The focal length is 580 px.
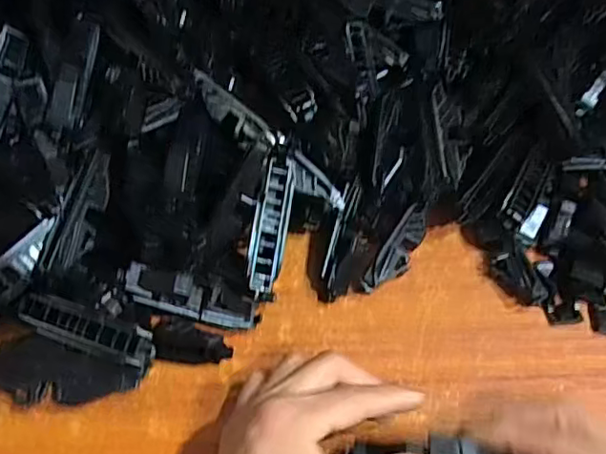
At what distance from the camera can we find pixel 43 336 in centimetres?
29.2

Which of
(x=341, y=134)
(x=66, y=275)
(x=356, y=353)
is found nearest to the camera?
(x=66, y=275)

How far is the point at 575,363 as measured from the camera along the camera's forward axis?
33.2 centimetres

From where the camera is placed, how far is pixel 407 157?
1.178 feet

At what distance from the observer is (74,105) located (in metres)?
0.323

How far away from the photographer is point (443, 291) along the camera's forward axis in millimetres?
350

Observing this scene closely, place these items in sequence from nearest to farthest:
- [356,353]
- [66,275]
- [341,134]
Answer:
[66,275]
[356,353]
[341,134]

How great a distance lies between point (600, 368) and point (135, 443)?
0.253m

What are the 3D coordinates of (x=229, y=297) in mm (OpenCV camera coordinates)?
(-42, 40, 327)

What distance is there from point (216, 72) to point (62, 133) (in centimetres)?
9.8

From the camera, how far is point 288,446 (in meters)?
0.235

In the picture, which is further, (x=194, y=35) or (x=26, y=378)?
(x=194, y=35)

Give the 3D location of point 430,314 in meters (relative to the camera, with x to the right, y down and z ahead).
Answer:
(0.074, 0.050, 0.341)

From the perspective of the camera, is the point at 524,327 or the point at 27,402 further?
the point at 524,327

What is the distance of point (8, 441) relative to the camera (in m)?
0.282

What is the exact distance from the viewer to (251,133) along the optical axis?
325 millimetres

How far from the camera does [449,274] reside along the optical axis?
0.358m

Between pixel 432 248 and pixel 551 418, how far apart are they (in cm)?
12.4

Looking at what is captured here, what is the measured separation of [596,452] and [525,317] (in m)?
0.107

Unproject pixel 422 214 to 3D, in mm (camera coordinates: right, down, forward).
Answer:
(73, -8, 364)

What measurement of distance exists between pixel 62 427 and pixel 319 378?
0.133 m

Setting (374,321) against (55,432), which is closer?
(55,432)

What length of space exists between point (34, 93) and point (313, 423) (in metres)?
0.242
